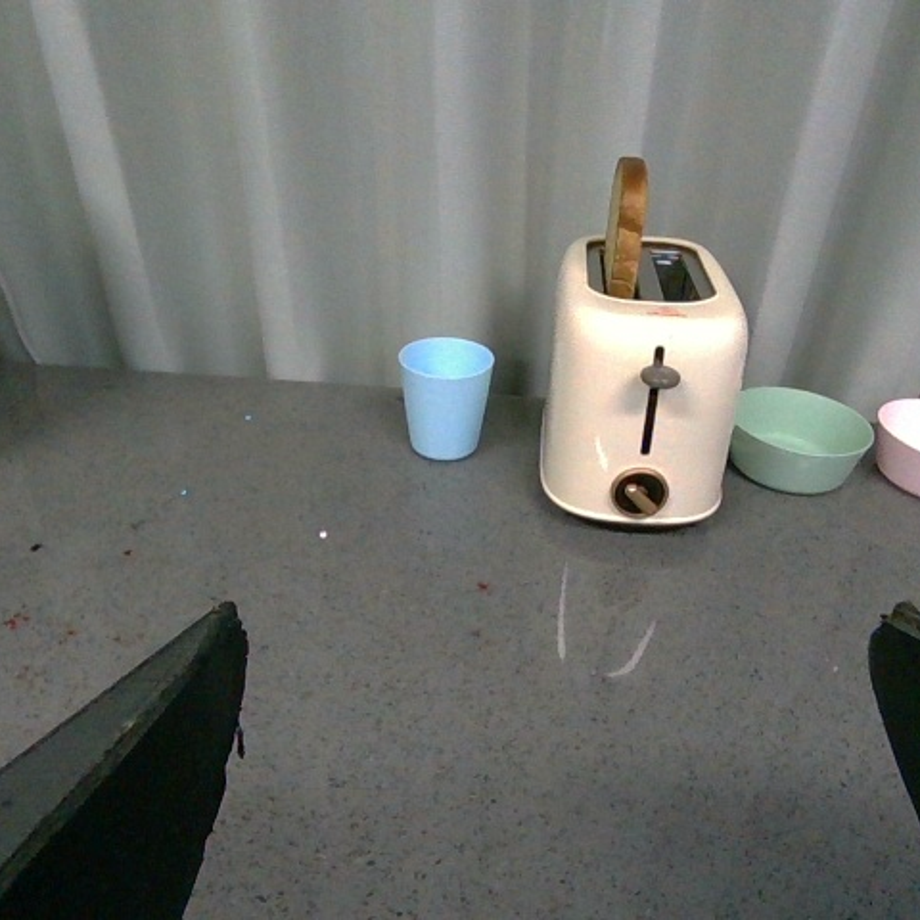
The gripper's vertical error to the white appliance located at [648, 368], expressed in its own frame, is 11.3 centimeters down.
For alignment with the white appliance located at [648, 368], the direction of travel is right.
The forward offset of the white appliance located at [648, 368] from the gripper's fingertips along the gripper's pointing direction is 36.7 centimeters.
